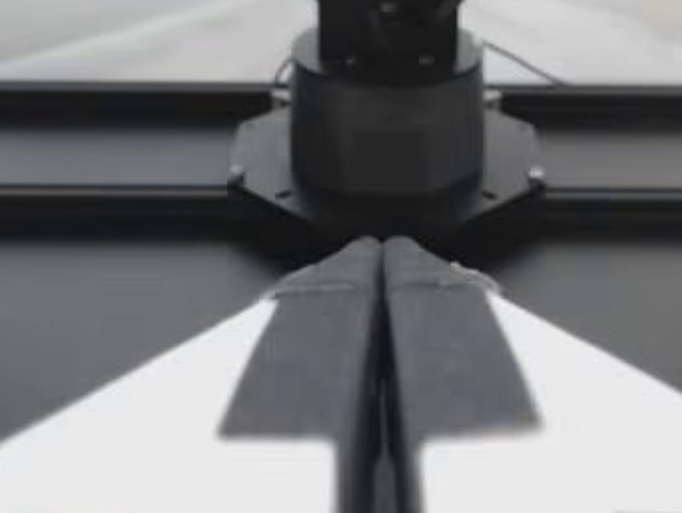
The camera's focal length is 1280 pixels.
Q: Hey, which is nearer the camera, the surface at 663,362 or the surface at 4,224? Reply in plain English.
A: Pretty sure it's the surface at 663,362.
Q: Is the surface at 330,212 nearer to the camera than the surface at 198,36, or the other way round? Reply in plain English.
A: The surface at 330,212 is closest.
Q: closer to camera: the surface at 92,310 or the surface at 72,32? Reply in plain English.
A: The surface at 92,310 is the nearer one.
Q: Find the distance between the surface at 140,14 and the camera. Answer in cm. Reply in plain English.
A: Somewhere near 94.9cm.
Q: I need the actual distance from the surface at 92,310 to the surface at 330,212, not the on-screen one. Answer in cm. Reply in plain English.
A: Somewhere around 14.2cm.
Q: dist the surface at 4,224 to the surface at 140,14? Answer in cm. Reply in plain English.
A: Approximately 23.9cm.
